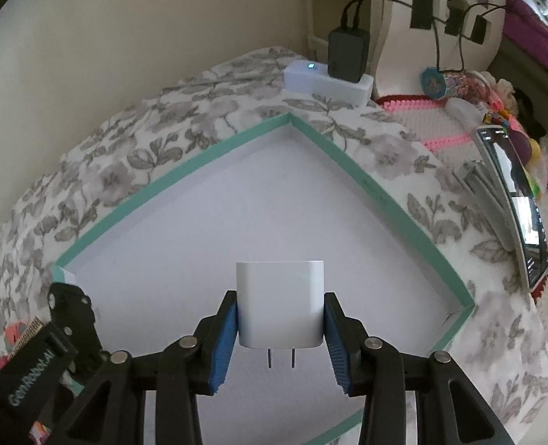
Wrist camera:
<question>Which lies at the greater depth: the surface at (262, 395) or the surface at (136, 210)?</question>
<answer>The surface at (136, 210).</answer>
<question>From where this photo was taken, how far away is the surface at (437, 317)?</question>
<answer>~5.4 inches.</answer>
<question>How far is it from the surface at (262, 395) over to the surface at (178, 255)?</question>
<answer>~5.0 inches.</answer>
<question>I need the depth offset of the surface at (432, 80) relative to the surface at (178, 255), please.</question>
<answer>~2.9 inches.</answer>
<question>Compare the depth of the surface at (84, 212) and the surface at (359, 324); which is closer to the camera?</question>
<answer>The surface at (359, 324).</answer>
